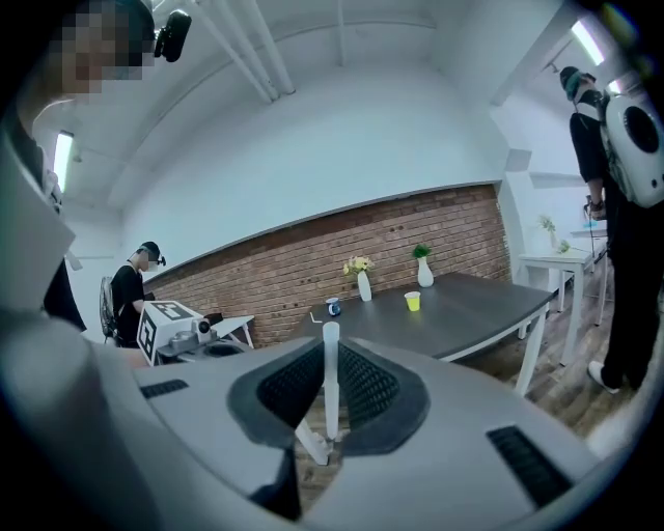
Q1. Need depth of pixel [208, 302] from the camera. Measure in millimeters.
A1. 1426 mm

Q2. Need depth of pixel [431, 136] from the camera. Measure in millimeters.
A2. 955 mm

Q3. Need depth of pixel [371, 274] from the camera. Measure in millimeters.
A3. 1192 mm

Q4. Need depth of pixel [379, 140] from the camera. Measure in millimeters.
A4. 1014 mm

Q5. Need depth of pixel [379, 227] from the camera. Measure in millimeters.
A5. 1174 mm

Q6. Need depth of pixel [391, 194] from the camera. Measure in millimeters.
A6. 1024 mm

